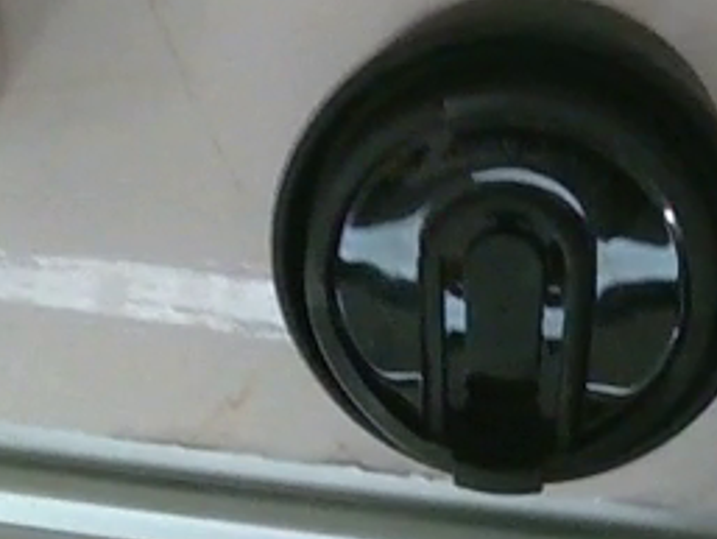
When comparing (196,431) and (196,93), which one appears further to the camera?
(196,431)

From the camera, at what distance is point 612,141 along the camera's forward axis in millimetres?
182

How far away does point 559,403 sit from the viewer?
0.192m

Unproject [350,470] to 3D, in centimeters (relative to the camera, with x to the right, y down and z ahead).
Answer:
(-0.2, 4.8, 27.4)

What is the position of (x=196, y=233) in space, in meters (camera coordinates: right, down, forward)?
(-0.039, -0.009, 0.264)

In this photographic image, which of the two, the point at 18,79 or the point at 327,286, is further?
the point at 18,79

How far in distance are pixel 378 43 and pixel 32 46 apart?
0.084 metres

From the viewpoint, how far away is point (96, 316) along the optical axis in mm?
276

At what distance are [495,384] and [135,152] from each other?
0.369 ft

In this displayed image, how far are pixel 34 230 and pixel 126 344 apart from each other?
0.036 metres

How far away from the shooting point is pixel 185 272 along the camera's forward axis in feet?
0.877

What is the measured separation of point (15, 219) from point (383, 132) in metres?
0.123

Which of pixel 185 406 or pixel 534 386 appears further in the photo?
pixel 185 406

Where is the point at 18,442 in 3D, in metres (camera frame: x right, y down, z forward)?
(-0.088, 0.044, 0.292)

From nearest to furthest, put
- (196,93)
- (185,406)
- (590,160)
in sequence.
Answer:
1. (590,160)
2. (196,93)
3. (185,406)

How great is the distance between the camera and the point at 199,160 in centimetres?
25.8

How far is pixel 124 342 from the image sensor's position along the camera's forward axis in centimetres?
27.7

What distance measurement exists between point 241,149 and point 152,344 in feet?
0.182

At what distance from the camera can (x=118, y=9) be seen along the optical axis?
25.0cm

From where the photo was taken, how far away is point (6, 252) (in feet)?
0.906

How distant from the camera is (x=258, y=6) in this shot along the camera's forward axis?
0.799ft

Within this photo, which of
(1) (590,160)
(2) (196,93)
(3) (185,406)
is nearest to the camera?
(1) (590,160)

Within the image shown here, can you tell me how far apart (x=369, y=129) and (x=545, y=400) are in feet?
0.183
